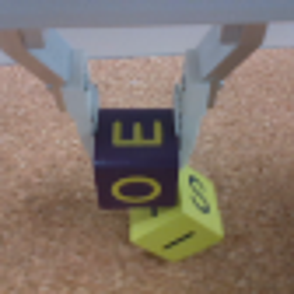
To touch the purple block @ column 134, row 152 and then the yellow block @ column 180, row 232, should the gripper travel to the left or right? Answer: Right
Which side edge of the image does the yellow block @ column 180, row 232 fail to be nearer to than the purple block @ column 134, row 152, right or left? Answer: Left
